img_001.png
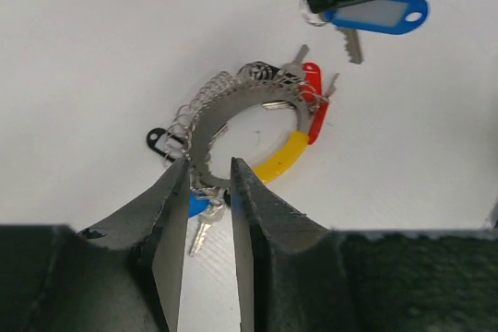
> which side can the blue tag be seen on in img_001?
right
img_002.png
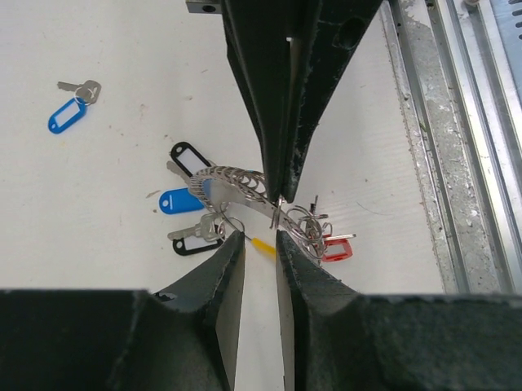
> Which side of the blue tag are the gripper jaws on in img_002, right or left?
right
